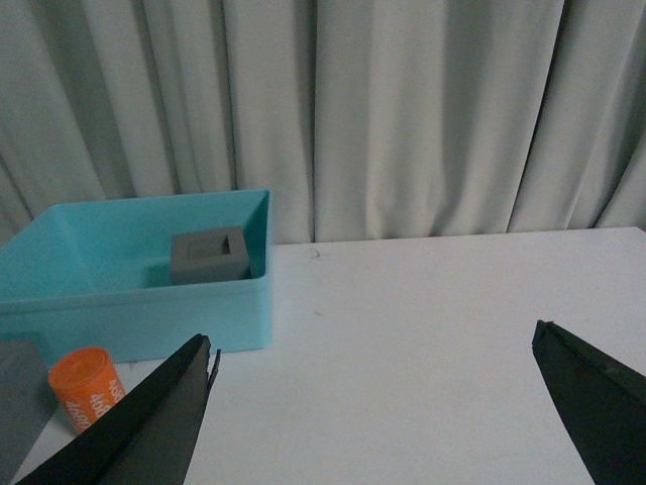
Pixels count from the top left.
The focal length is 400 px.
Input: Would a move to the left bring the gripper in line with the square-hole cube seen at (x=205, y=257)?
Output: Yes.
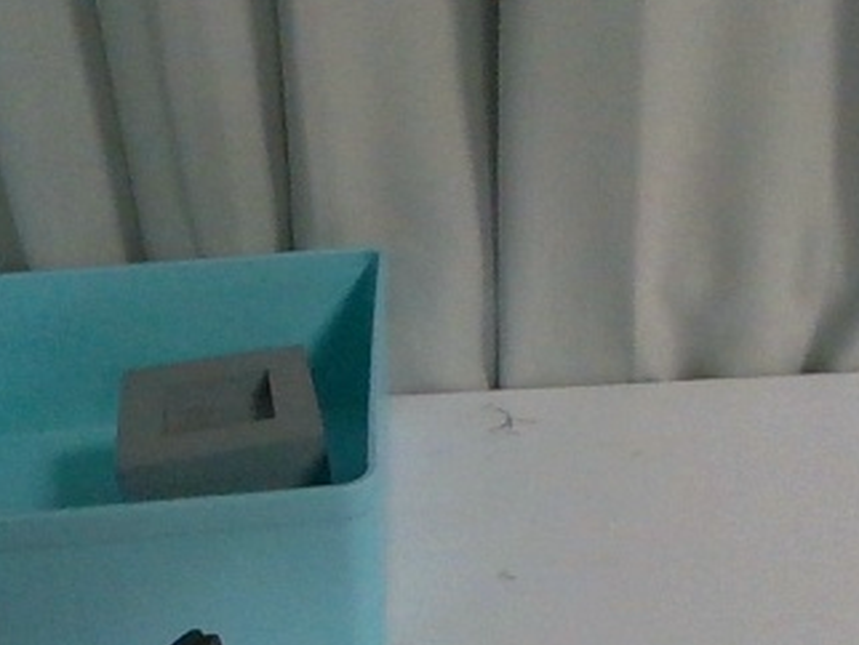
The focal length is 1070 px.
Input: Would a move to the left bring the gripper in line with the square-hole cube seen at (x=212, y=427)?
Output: Yes.
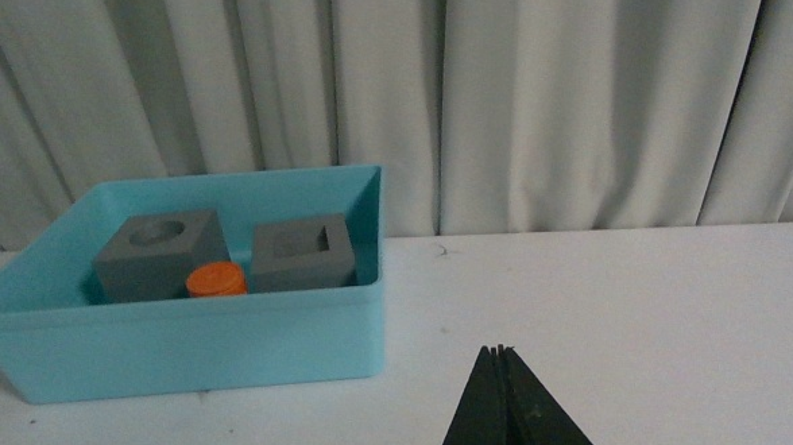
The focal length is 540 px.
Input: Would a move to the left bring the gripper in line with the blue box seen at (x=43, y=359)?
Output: Yes.
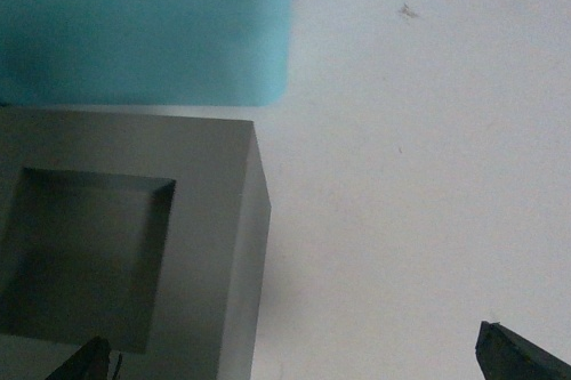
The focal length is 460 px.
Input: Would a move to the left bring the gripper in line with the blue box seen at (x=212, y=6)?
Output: Yes.
